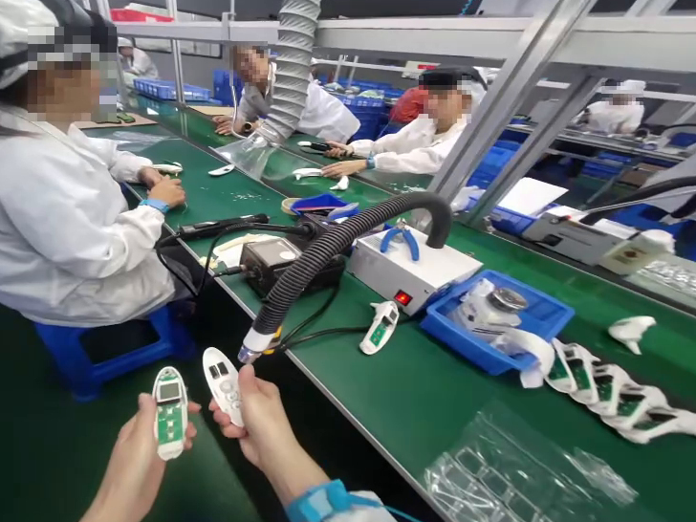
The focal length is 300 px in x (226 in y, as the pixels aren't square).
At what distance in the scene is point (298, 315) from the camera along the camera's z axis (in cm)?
48.2

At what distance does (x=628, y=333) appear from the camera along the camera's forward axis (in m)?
0.636

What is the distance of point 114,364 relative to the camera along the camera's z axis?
2.725 feet

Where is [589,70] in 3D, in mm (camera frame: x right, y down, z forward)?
(413, -451, 599)

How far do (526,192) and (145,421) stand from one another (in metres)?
1.220

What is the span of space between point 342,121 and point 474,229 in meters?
1.194

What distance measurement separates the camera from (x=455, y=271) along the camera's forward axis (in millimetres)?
515

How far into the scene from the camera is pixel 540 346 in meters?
0.470

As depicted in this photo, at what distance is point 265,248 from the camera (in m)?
0.455

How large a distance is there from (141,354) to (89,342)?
196mm

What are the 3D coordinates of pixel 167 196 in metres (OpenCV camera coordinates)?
(-0.412, -0.196, 0.597)

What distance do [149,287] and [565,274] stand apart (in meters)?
1.078

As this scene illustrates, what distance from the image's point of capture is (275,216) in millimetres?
699

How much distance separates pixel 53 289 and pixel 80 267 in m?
0.142

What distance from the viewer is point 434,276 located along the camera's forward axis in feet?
1.616

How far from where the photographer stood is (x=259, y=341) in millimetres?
323

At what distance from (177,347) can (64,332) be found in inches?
16.70

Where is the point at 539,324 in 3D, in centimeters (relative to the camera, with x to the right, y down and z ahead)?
(31.1, 13.9, 61.3)
